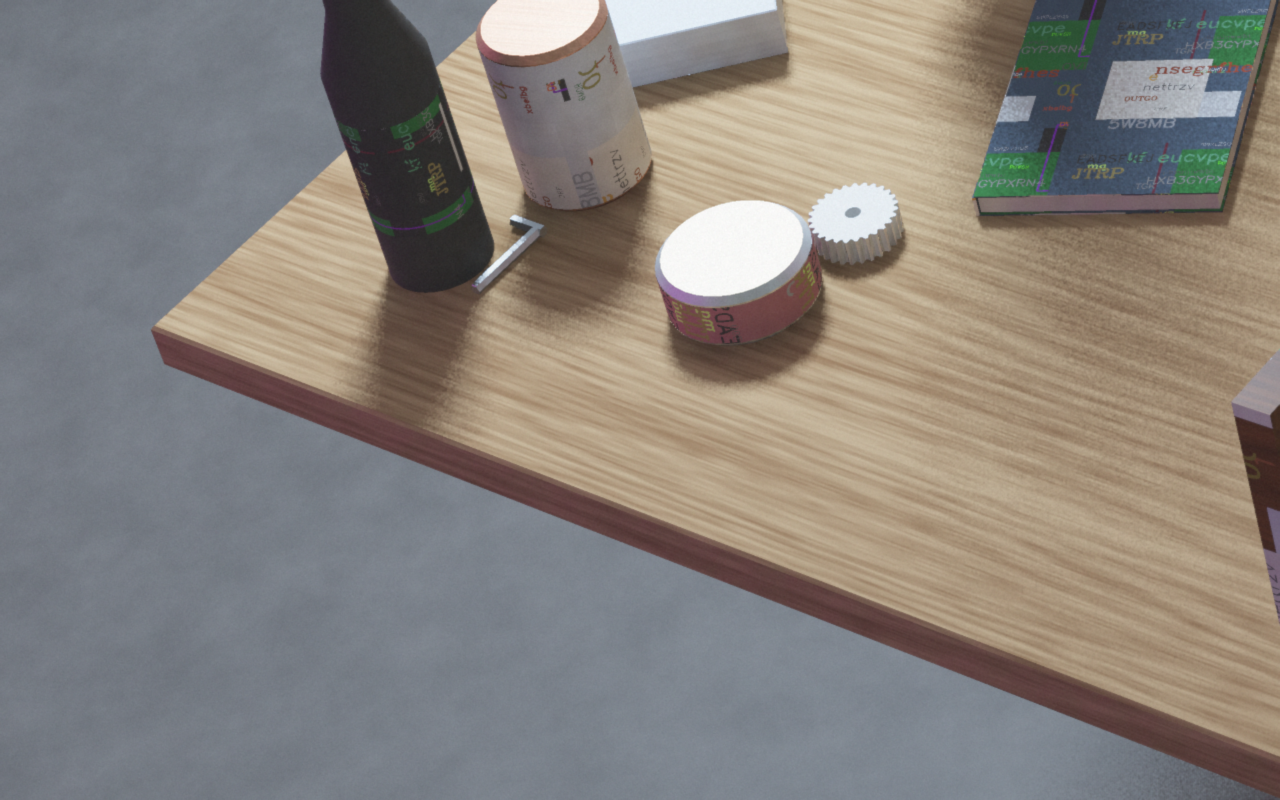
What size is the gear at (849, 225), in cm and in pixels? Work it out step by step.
Actual size ~ 4.8 cm
Edge pixels: (812, 235), (899, 212)
Size in the image = sqrt((899 - 812)**2 + (235 - 212)**2) = 90 px
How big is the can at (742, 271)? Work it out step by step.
Actual size ~ 8.4 cm
Edge pixels: (662, 296), (815, 249)
Size in the image = sqrt((815 - 662)**2 + (296 - 249)**2) = 160 px
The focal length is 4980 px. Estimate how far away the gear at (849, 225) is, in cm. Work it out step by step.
Depth = focal length * actual size / size in the image = 4980 * 4.8 / 90 = 265.6 cm
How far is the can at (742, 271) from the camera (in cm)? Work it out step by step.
Depth = focal length * actual size / size in the image = 4980 * 8.4 / 160 = 261.4 cm
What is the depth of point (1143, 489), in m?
2.465
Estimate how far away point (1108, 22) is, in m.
2.734
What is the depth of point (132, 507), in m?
3.765
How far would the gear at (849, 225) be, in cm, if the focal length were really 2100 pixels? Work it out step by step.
Depth = focal length * actual size / size in the image = 2100 * 4.8 / 90 = 112.0 cm
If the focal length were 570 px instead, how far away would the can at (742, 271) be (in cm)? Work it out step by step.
Depth = focal length * actual size / size in the image = 570 * 8.4 / 160 = 29.9 cm
